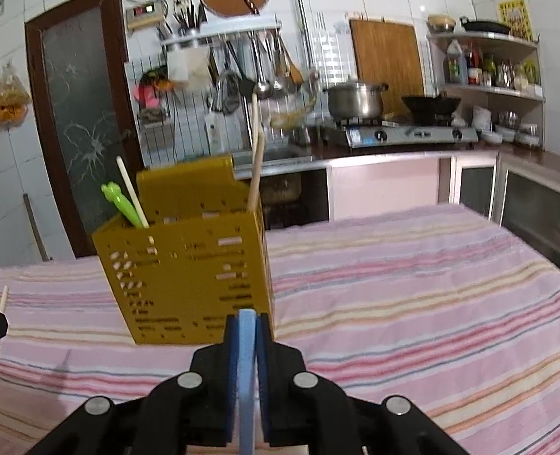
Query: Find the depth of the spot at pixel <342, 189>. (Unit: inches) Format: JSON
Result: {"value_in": 43.5}
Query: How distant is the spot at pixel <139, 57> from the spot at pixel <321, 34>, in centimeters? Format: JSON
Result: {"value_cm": 95.9}
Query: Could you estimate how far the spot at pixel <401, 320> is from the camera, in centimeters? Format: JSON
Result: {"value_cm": 27.2}
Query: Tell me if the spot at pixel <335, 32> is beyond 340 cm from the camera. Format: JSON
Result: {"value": false}
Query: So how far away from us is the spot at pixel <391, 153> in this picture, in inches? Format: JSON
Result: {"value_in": 42.2}
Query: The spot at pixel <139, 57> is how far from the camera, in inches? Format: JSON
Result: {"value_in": 49.5}
